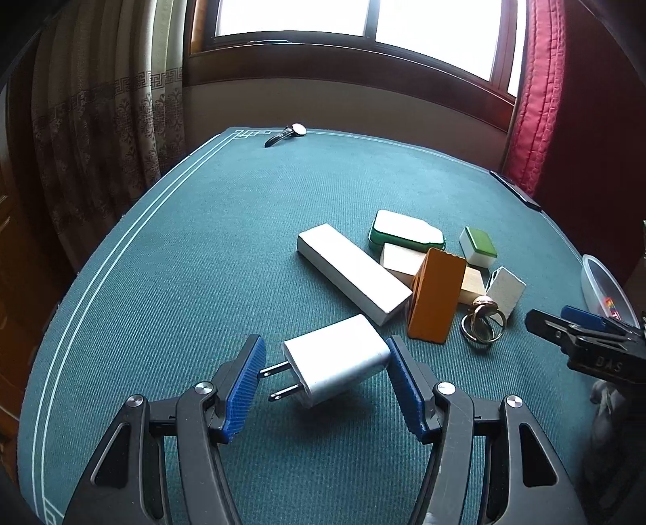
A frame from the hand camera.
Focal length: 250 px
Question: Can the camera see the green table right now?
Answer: Yes.

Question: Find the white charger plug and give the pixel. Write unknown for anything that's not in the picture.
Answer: (339, 361)

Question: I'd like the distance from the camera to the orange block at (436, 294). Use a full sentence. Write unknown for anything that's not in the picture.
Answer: The orange block at (436, 294) sits 15.2 cm from the camera.

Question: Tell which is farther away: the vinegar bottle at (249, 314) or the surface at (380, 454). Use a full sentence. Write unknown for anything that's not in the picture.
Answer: unknown

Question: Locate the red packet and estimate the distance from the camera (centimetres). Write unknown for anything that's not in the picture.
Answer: unknown

